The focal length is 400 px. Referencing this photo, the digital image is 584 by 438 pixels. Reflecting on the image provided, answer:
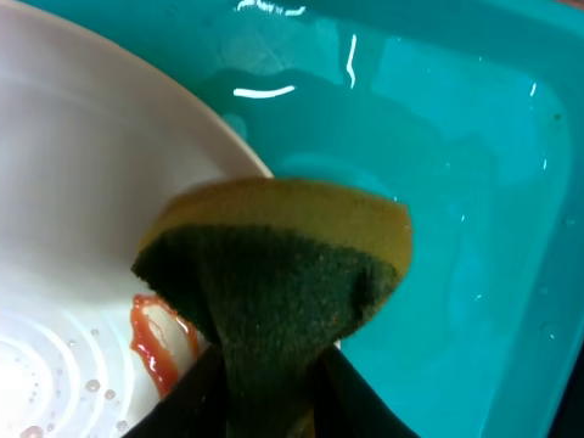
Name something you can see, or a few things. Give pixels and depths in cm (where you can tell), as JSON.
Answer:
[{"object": "yellow-green sponge", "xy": [281, 263]}, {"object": "white plate", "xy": [7, 231], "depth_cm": 8.7}]

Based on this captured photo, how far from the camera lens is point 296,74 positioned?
10.9 cm

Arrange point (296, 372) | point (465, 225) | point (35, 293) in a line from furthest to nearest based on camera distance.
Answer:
point (465, 225) → point (35, 293) → point (296, 372)

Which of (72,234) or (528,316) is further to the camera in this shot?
(528,316)

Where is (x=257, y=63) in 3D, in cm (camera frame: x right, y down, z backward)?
(-0.9, -4.2, -10.5)

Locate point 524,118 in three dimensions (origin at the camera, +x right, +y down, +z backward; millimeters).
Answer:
(77, -33, -134)

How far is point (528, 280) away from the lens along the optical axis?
15.2 cm

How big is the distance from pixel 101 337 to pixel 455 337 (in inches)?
4.83

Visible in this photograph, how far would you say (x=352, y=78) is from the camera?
0.374 ft

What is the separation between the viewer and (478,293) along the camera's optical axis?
148mm

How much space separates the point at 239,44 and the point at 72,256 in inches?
2.69

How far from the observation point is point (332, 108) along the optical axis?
115 millimetres

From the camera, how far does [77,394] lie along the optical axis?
110 millimetres

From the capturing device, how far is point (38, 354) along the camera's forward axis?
4.09 inches

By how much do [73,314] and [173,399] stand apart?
0.056 m

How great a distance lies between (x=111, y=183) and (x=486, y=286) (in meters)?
0.131

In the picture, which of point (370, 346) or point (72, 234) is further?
point (370, 346)

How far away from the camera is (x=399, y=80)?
0.389 ft
